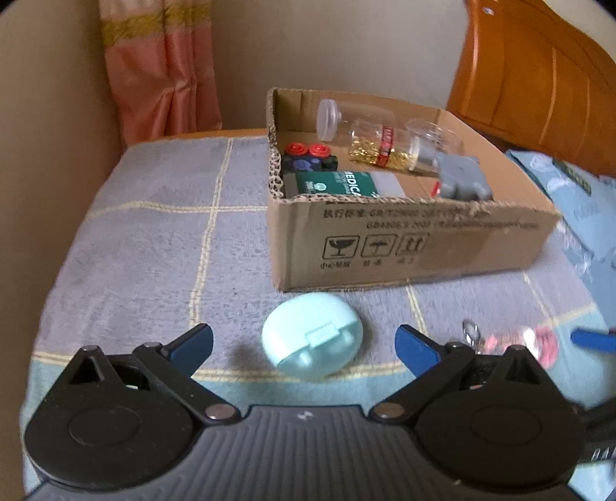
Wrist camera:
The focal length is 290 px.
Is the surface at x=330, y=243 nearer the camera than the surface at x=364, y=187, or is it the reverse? surface at x=330, y=243
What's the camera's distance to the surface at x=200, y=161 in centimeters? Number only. 30.0
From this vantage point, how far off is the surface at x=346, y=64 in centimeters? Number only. 71.6
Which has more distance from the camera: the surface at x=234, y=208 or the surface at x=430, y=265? surface at x=234, y=208
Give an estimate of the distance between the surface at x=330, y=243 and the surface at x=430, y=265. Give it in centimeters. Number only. 8.4
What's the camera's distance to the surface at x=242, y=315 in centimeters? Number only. 18.3
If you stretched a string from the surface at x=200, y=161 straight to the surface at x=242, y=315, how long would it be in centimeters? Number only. 20.5
